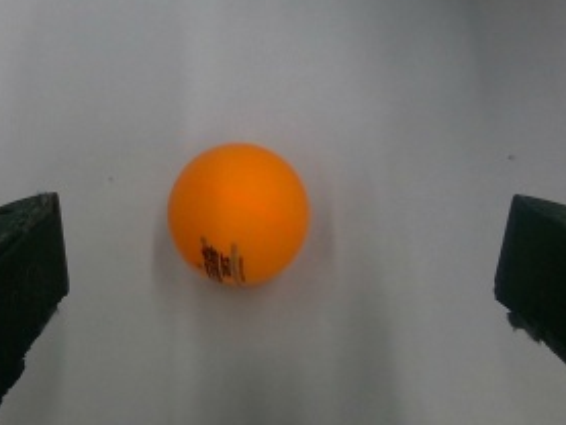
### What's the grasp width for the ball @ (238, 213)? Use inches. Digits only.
1.5

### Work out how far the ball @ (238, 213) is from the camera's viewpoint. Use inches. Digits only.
4.4

